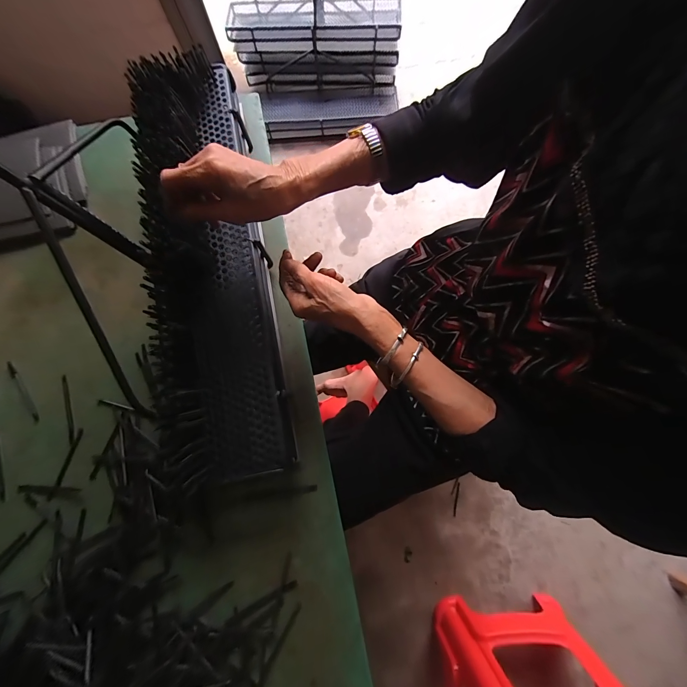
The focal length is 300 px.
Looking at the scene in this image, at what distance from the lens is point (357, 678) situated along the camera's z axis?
0.392 meters

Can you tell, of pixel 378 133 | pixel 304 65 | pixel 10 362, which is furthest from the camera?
pixel 304 65

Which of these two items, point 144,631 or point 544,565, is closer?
point 144,631

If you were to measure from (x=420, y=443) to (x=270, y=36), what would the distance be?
1441 mm

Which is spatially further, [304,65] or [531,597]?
[304,65]

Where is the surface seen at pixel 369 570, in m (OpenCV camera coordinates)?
(0.084, 0.743, 0.965)

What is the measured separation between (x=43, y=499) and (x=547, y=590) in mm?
1275

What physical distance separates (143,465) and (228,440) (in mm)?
166

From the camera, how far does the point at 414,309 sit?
436mm

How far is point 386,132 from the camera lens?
34.4 centimetres

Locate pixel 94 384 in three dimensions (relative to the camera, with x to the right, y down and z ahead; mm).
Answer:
(-388, 64, 461)

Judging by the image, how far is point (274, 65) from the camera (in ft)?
3.783

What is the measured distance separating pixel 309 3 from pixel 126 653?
178.8 centimetres

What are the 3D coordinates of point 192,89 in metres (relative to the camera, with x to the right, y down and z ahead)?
(-0.217, -0.365, 0.424)

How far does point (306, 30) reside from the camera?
1.032m

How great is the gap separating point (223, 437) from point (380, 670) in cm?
106.8

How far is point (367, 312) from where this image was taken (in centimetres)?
30.8

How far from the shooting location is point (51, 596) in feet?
1.306

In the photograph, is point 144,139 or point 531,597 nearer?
point 144,139

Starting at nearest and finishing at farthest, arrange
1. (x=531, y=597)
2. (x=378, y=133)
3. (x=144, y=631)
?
(x=378, y=133)
(x=144, y=631)
(x=531, y=597)

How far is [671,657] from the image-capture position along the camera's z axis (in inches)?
33.12

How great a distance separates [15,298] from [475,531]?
1260mm

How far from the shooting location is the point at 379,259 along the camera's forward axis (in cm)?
112.8
